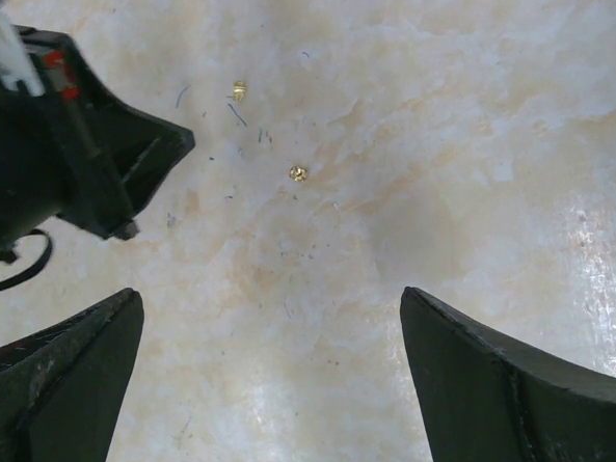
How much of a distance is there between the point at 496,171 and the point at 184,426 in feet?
0.987

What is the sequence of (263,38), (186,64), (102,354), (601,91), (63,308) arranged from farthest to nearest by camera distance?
(63,308) > (186,64) > (263,38) > (601,91) > (102,354)

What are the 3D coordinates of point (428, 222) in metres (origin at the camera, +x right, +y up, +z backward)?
(0.076, 0.005, -0.289)

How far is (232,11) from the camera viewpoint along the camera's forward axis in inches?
13.27

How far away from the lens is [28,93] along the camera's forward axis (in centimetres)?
17.3

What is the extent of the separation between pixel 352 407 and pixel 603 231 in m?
0.187

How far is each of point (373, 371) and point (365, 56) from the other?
0.690ft

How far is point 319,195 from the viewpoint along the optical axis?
315 mm

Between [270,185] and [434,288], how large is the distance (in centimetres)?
13.4

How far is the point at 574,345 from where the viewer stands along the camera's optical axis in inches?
10.28

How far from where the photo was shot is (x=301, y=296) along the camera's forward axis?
0.320m

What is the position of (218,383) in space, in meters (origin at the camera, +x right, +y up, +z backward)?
(-0.070, -0.119, -0.346)

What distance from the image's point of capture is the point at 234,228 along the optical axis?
0.339 meters

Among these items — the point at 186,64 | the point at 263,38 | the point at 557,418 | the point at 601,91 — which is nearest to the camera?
the point at 557,418

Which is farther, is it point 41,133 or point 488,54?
point 488,54

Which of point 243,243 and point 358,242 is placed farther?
point 243,243

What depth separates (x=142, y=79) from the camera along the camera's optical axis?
0.368 meters

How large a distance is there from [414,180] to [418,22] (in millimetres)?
100

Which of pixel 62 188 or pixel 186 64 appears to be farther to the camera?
pixel 186 64

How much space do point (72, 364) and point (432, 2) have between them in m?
0.289

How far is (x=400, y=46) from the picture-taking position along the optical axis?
0.293m

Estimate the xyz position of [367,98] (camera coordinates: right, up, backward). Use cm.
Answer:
(3.9, 8.8, -30.1)

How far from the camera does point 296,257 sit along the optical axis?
32.1cm
